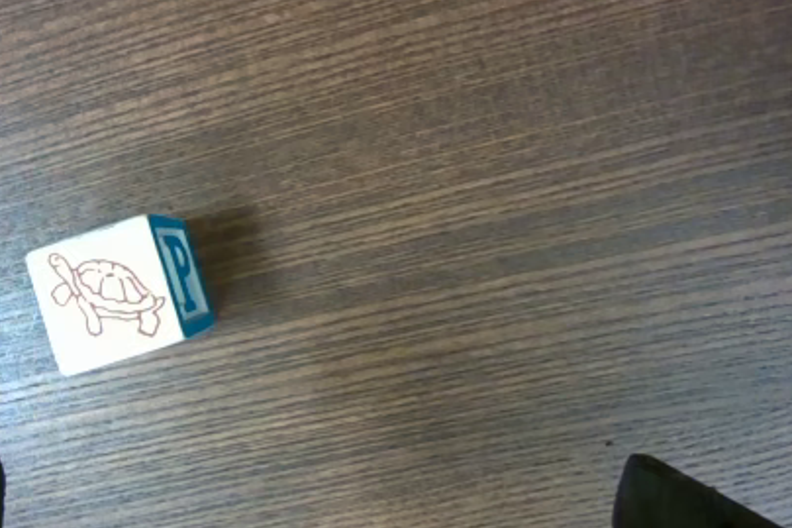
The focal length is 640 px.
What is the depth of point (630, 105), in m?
0.161
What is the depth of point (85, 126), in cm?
17.4
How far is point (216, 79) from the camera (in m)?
0.170
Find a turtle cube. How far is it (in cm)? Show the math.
Location: (116, 275)
Opposite edges: (100, 228), (140, 353)
Apparent span = √((140 − 100)² + (353 − 228)²) = 131 px
True span ≈ 2.9 cm
Distance = focal length × true span ÷ apparent span = 640 × 2.9 ÷ 131 = 14.2 cm
